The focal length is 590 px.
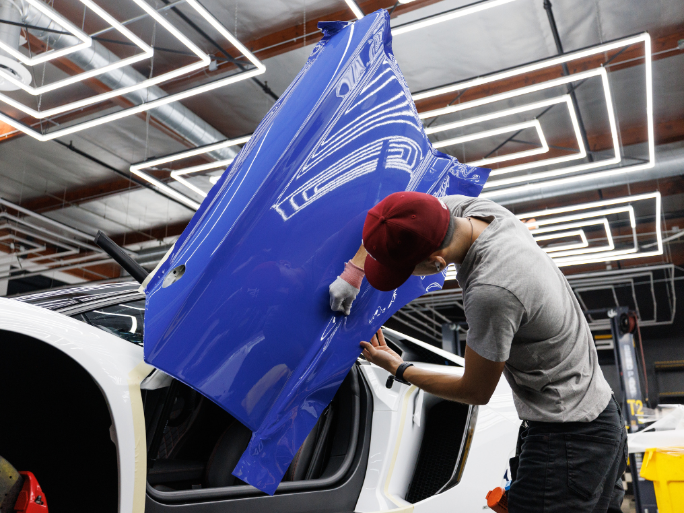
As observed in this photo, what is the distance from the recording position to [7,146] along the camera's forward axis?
28.4 ft

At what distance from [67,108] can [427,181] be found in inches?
174

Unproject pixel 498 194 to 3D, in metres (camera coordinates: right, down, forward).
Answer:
(2.16, -0.86, 8.35)

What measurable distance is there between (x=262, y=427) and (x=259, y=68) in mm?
4250

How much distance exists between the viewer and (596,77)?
747 centimetres

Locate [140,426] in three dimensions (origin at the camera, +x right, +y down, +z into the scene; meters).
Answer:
(-0.52, 0.44, 1.50)

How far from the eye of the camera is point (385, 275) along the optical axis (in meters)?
1.57

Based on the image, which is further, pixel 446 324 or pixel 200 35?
pixel 446 324

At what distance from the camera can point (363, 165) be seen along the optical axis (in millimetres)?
1928

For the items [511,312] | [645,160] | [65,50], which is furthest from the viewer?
[645,160]

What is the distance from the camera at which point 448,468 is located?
250 cm

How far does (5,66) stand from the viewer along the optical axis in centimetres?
485

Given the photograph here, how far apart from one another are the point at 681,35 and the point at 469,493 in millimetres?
6379

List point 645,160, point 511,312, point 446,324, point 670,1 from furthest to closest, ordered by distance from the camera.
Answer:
1. point 446,324
2. point 645,160
3. point 670,1
4. point 511,312

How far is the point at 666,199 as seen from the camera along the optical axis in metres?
11.4

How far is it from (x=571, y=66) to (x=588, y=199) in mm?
4999

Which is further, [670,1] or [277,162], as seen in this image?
[670,1]

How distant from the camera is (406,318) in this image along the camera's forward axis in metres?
16.6

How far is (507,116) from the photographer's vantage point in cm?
854

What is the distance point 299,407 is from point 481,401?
1.66 ft

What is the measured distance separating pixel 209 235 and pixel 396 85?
37.0 inches

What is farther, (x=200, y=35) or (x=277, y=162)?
(x=200, y=35)

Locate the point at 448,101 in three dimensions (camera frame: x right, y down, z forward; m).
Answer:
(1.34, -1.96, 7.55)
